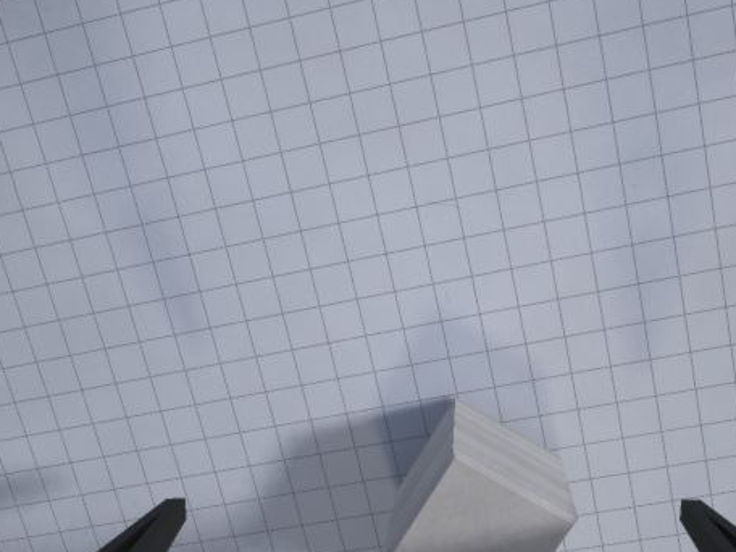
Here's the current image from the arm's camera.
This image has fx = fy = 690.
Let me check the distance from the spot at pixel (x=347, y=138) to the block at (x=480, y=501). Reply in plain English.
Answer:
Close to 8.3 cm.
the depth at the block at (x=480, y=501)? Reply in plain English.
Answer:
Close to 13.6 cm.
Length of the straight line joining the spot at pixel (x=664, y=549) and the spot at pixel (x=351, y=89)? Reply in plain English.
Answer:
Just about 13.3 cm.
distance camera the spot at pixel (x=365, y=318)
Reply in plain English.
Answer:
Its depth is about 16.2 cm.
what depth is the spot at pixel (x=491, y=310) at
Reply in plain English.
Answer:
I'd estimate 15.8 cm.
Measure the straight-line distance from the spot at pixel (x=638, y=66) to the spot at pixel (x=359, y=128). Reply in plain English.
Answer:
The distance is about 6.1 cm.
